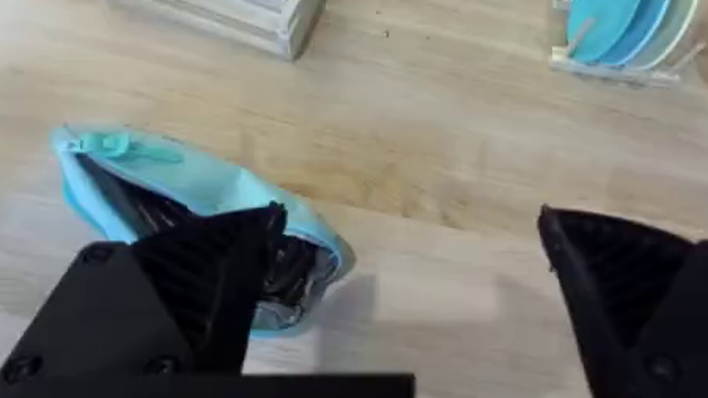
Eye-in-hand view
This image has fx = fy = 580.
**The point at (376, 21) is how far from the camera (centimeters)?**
54.2

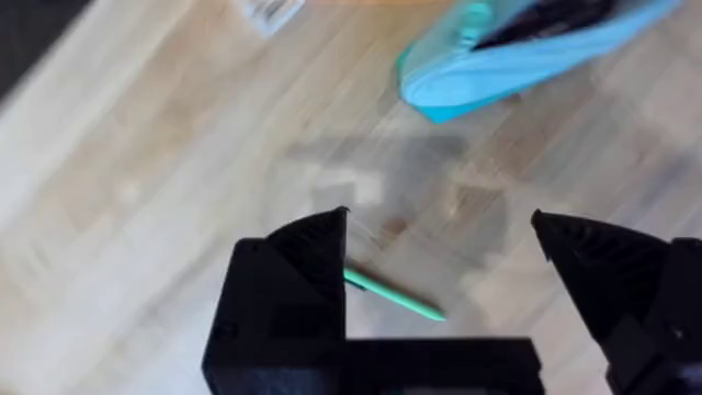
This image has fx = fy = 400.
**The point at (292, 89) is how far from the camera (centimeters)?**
41.1

